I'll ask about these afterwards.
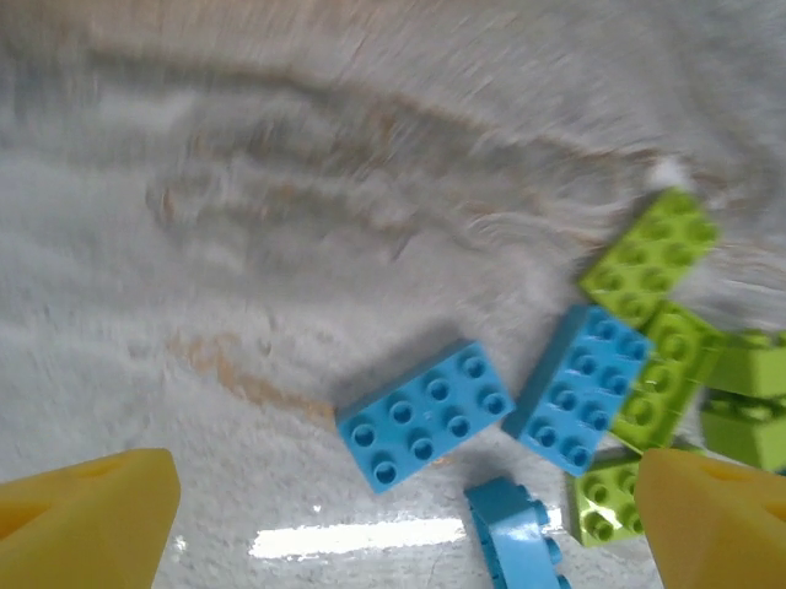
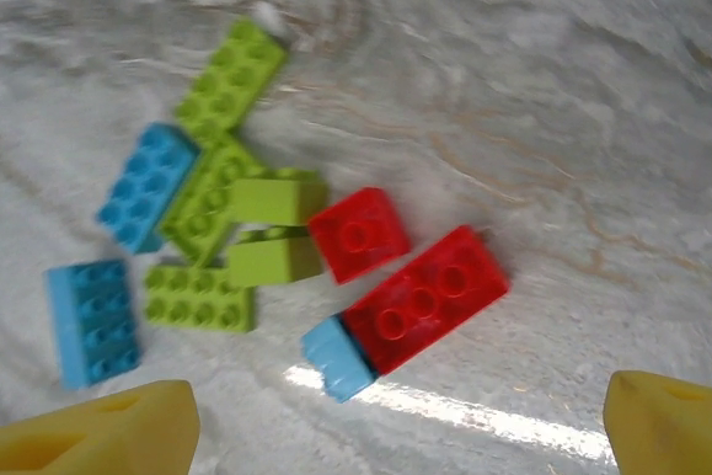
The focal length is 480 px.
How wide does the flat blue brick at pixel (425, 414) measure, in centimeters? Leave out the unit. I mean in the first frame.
3.2
